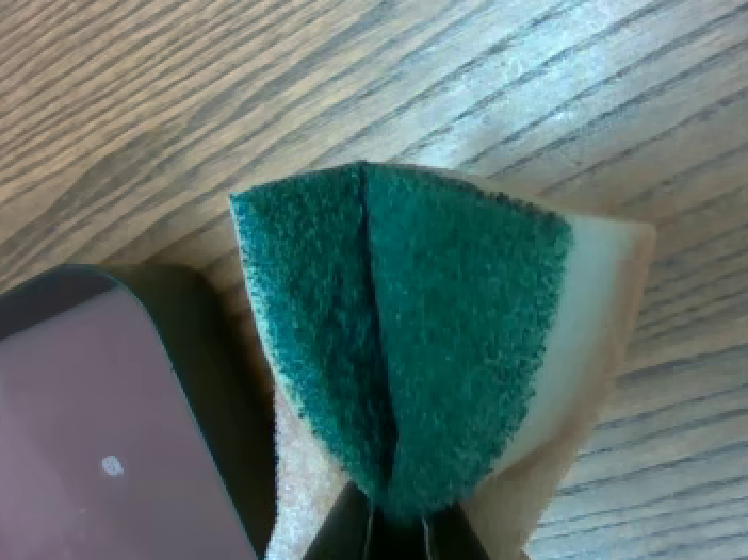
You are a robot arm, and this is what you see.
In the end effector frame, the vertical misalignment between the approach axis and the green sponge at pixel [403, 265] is 4cm up.
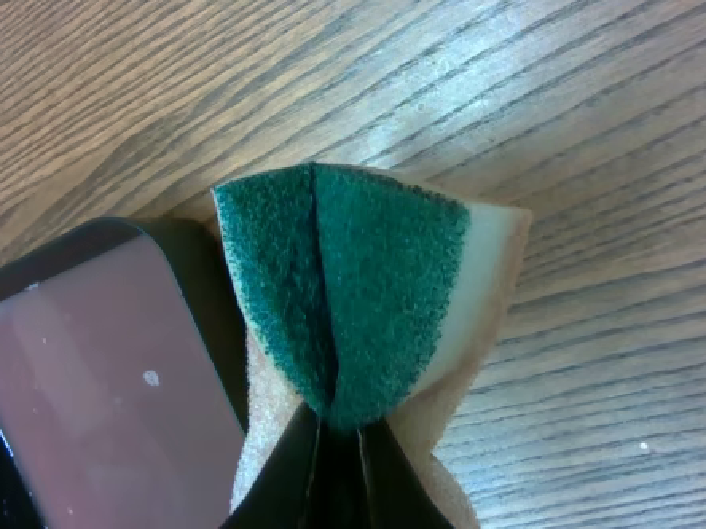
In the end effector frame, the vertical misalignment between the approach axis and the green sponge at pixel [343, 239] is 4cm up.
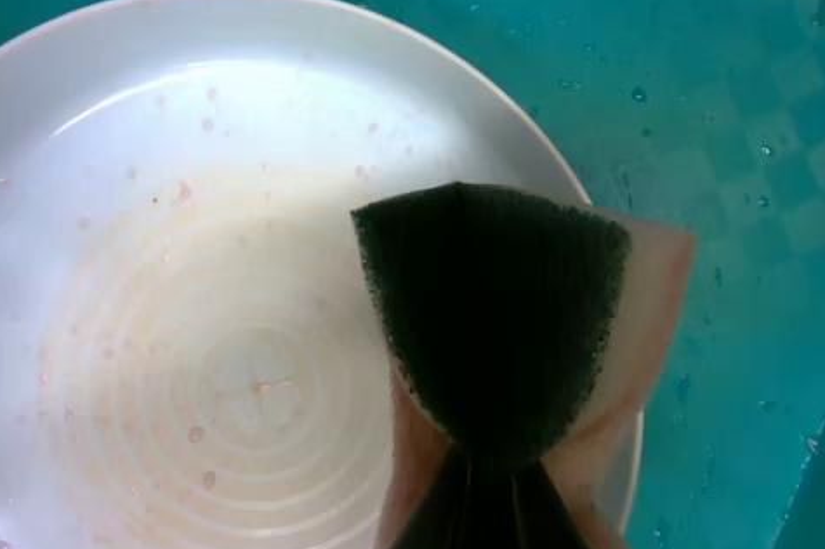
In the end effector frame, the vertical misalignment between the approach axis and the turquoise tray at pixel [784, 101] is 5cm up.
